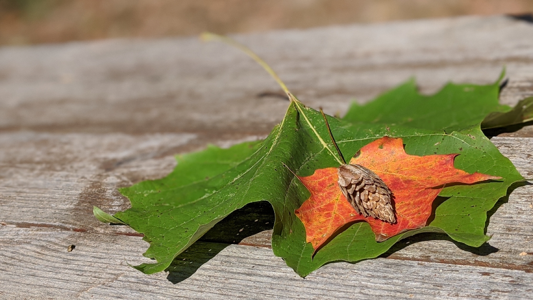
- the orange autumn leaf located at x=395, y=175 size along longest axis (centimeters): 6
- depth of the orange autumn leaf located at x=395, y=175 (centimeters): 20
